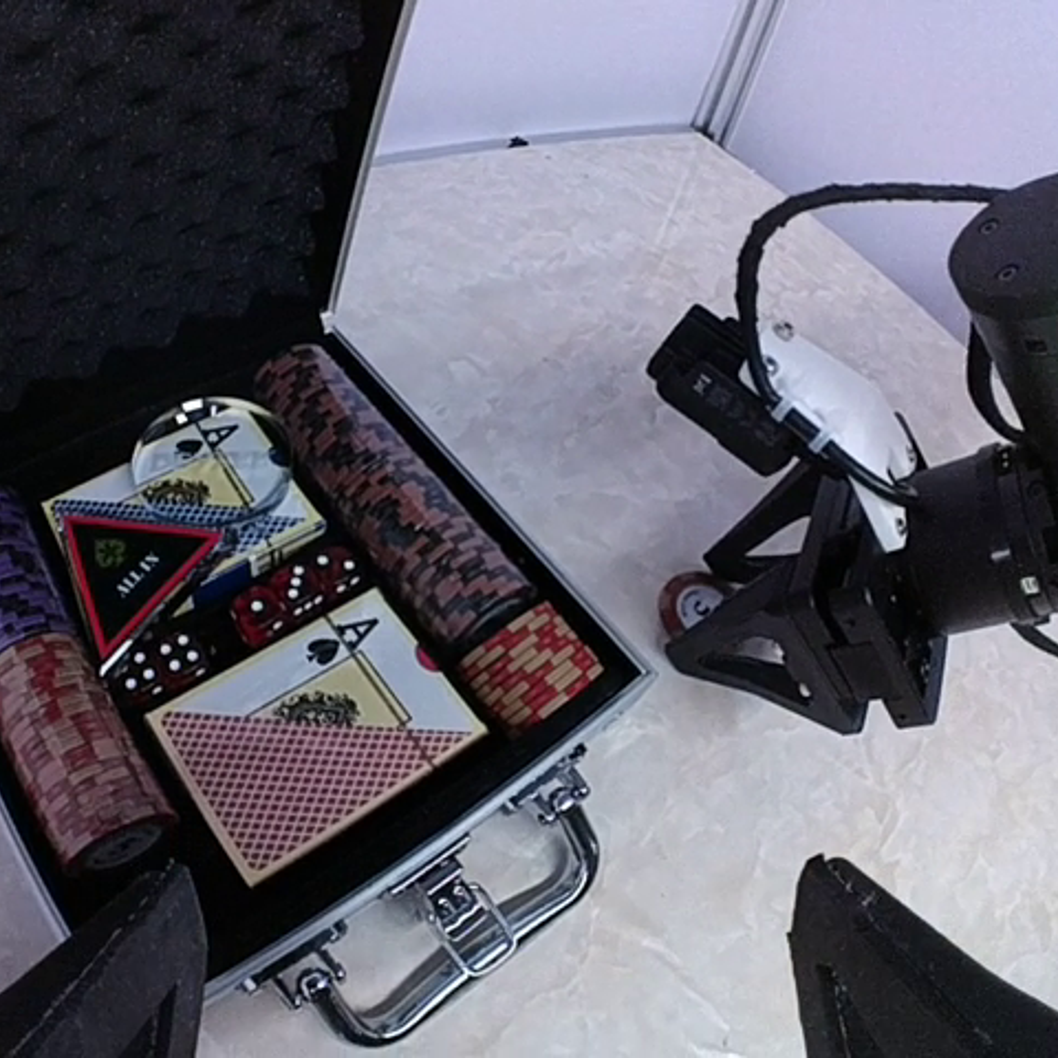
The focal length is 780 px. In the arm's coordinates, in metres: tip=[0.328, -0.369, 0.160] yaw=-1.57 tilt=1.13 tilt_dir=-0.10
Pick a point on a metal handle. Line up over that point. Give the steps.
Metal handle: pixel (479, 931)
Going straight down, the gripper lands at: (393, 990)
Gap right in the picture ≈ 0.024 m
Gap up in the picture ≈ 0.019 m
Picture right, in the arm's axes = (cos(yaw), sin(yaw)) = (cos(-1.57), sin(-1.57)) = (0.001, -1.000)
Picture up, in the arm's axes = (-sin(yaw), cos(yaw)) = (1.000, 0.001)
Move = gap right * picture right + gap up * picture up = 0.024 * (0.001, -1.000) + 0.019 * (1.000, 0.001) = (0.019, -0.024) m
New position = tip + move = (0.328, -0.369) + (0.019, -0.024) = (0.347, -0.393) m
Distance to move = sqrt(0.019^2 + (-0.024)^2) = 0.031 m
Lined up already (within 0.02 m)? 0.031 >= 0.02, so no
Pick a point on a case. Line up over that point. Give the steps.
Case: pixel (58, 210)
Going straight down, the gripper lands at: (393, 990)
Gap right in the picture ≈ -0.129 m
Gap up in the picture ≈ 0.185 m
Picture right, in the arm's axes = (cos(yaw), sin(yaw)) = (cos(-1.57), sin(-1.57)) = (0.001, -1.000)
Picture up, in the arm's axes = (-sin(yaw), cos(yaw)) = (1.000, 0.001)
Move = gap right * picture right + gap up * picture up = -0.129 * (0.001, -1.000) + 0.185 * (1.000, 0.001) = (0.185, 0.129) m
New position = tip + move = (0.328, -0.369) + (0.185, 0.129) = (0.513, -0.240) m
Distance to move = sqrt(0.185^2 + 0.129^2) = 0.226 m
Lined up already (within 0.02 m)? 0.226 >= 0.02, so no
